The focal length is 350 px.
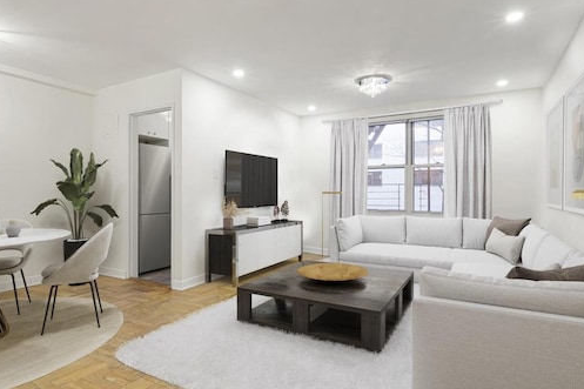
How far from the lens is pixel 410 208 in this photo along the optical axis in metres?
5.71

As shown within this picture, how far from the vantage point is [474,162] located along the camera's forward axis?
5.08 metres

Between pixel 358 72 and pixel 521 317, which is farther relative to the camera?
pixel 358 72

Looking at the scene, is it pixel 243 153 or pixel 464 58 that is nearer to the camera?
pixel 464 58

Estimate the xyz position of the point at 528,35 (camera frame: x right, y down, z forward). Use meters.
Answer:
(2.10, -1.41, 3.27)

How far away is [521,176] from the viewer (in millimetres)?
4921

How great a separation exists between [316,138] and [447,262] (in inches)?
134

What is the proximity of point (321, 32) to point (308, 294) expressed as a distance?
2.24m

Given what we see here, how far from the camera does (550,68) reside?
407 centimetres

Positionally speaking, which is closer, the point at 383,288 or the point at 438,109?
the point at 383,288

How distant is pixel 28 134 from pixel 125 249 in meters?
1.75

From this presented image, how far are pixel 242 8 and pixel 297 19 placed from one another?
18.2 inches

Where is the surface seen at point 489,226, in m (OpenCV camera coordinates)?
(2.39, 0.39, 4.35)

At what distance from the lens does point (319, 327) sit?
2.63 metres

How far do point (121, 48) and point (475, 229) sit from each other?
4.50 metres

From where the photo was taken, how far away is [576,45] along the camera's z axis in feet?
10.4

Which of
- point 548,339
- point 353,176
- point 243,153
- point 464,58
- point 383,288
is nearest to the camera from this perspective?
point 548,339

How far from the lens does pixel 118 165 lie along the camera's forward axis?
4.47 meters

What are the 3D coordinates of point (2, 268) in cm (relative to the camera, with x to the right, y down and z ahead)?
(-249, 64, 288)

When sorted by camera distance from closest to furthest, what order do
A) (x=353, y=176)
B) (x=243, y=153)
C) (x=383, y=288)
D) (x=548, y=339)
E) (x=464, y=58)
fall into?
(x=548, y=339)
(x=383, y=288)
(x=464, y=58)
(x=243, y=153)
(x=353, y=176)

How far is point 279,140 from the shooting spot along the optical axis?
589cm

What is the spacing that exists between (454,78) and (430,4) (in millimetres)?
1929

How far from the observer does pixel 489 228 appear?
432cm
